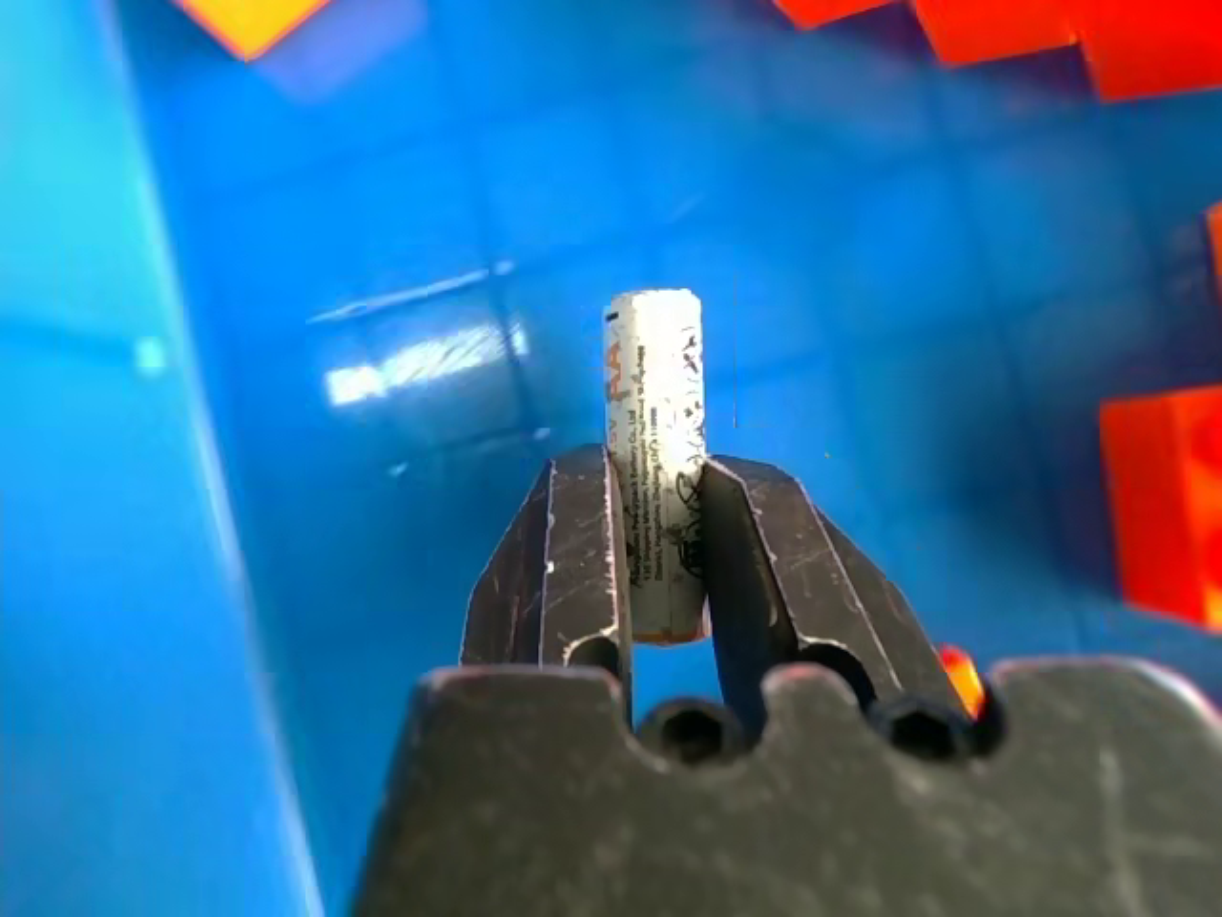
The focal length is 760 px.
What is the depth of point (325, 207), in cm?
14.9
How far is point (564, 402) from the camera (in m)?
0.15
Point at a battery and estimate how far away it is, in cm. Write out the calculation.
Pixel: (652, 325)
Edge pixels: (652, 291), (660, 642)
Apparent size = sqrt((660 - 652)**2 + (642 - 291)**2) = 351 px
Real size ~ 4.9 cm
Distance from the camera = focal length * real size / apparent size = 760 * 4.9 / 351 = 10.6 cm
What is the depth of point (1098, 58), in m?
0.14
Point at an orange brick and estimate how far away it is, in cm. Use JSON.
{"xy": [1186, 449], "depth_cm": 12.2}
